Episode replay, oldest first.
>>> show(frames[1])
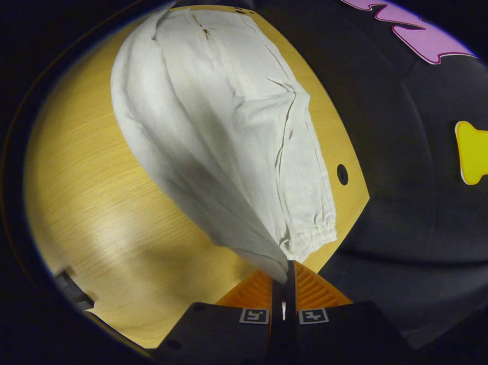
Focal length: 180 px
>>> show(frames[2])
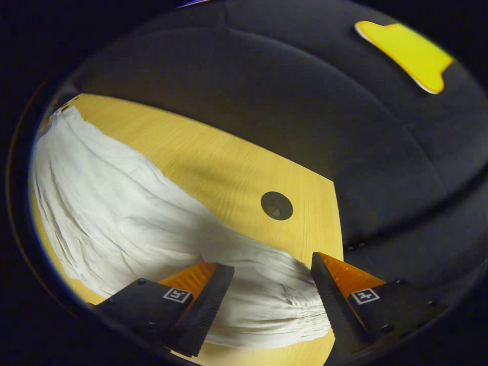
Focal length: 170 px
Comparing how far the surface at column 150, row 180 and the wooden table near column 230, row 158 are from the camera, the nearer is the surface at column 150, row 180.
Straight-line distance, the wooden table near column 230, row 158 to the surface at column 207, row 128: 4.4 in.
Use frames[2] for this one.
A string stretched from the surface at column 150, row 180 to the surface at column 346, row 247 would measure 21.4 in.
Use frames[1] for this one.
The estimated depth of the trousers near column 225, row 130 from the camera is 8.0 in.
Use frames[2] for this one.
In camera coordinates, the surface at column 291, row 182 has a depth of 12.8 in.
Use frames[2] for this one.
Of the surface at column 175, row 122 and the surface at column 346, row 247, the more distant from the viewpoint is the surface at column 346, row 247.
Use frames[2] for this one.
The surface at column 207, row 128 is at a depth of 13.8 in.
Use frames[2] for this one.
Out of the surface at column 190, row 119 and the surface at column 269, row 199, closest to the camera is the surface at column 269, row 199.
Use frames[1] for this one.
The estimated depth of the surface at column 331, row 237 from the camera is 9.9 in.
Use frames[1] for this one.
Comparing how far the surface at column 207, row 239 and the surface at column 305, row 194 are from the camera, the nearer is the surface at column 207, row 239.
